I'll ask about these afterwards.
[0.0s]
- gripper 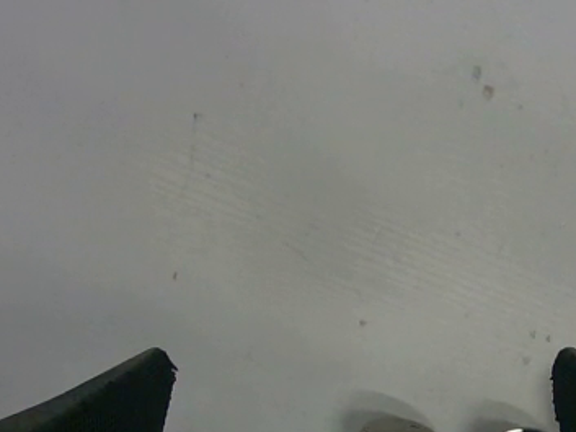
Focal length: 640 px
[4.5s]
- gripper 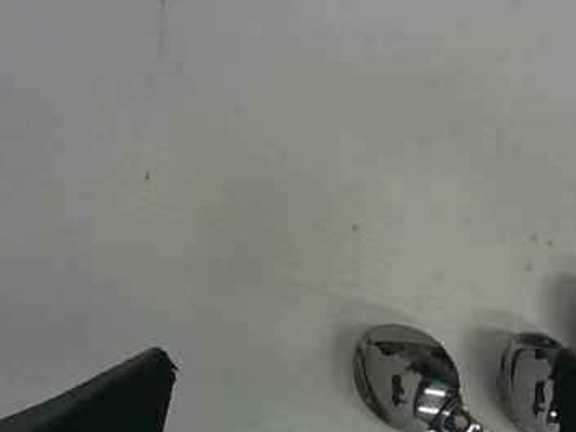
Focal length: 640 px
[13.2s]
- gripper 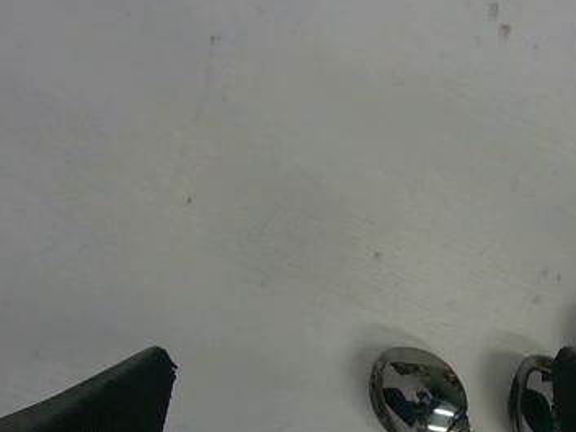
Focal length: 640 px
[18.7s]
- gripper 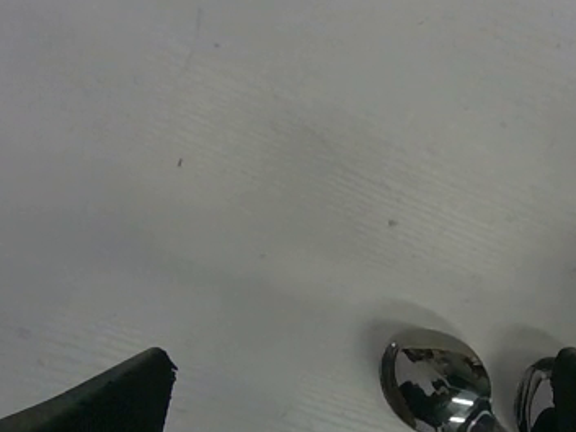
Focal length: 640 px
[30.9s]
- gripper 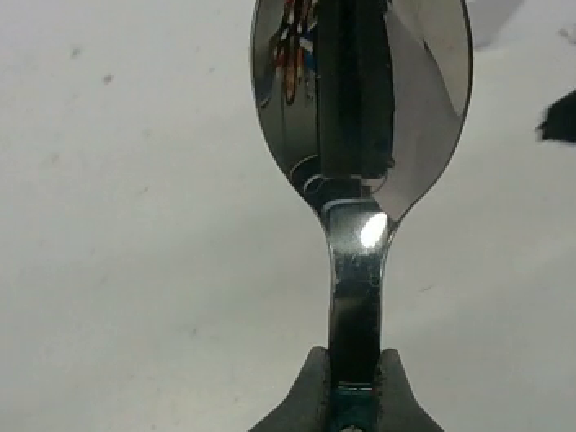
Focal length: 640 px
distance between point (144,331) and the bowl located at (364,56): 28.3 centimetres
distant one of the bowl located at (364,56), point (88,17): point (88,17)
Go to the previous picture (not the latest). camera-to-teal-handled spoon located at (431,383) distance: 23.8 centimetres
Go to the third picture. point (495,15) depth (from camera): 32.2 centimetres
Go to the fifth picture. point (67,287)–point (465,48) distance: 30.5 centimetres
